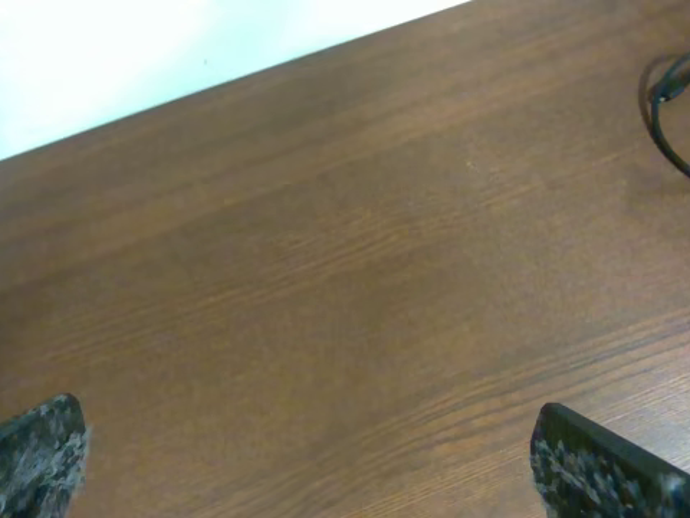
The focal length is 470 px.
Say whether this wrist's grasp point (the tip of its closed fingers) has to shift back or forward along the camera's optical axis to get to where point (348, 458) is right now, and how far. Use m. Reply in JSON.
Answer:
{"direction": "forward", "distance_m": 0.267}

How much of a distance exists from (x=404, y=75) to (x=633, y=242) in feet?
0.900

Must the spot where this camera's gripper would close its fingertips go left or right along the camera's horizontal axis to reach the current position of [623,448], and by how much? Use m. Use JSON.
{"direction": "right", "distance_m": 0.051}

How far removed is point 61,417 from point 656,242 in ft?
1.568

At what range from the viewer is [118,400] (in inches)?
14.88

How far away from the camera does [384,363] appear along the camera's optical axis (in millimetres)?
389

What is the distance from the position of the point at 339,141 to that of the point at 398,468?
0.996 feet

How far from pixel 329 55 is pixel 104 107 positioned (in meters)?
0.246

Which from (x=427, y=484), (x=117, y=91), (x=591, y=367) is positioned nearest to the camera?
(x=427, y=484)

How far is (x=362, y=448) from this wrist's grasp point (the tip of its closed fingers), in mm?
293

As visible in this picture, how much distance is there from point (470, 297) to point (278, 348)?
0.171 meters

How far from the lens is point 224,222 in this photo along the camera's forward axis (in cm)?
43.9

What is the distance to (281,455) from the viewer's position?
36.2cm

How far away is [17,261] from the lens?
0.426 meters

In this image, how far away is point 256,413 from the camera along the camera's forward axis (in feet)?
1.227

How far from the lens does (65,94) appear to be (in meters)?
0.434

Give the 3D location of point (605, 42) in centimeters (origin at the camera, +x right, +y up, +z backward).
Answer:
(28.0, 23.3, -51.5)

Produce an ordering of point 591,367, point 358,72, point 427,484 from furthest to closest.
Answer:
point 358,72 → point 591,367 → point 427,484

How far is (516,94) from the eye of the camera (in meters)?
0.491

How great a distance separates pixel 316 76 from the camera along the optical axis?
50.3 centimetres

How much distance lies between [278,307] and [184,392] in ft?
0.344

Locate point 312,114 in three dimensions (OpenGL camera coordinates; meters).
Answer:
(-0.034, 0.150, -0.485)

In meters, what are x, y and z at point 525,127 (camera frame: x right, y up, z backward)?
(0.179, 0.131, -0.475)

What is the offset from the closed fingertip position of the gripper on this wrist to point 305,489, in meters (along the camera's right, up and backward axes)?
(-0.024, -0.142, -0.258)

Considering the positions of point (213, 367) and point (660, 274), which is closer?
point (213, 367)

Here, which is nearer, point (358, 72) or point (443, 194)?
point (443, 194)

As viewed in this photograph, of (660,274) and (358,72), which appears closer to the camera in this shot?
(660,274)
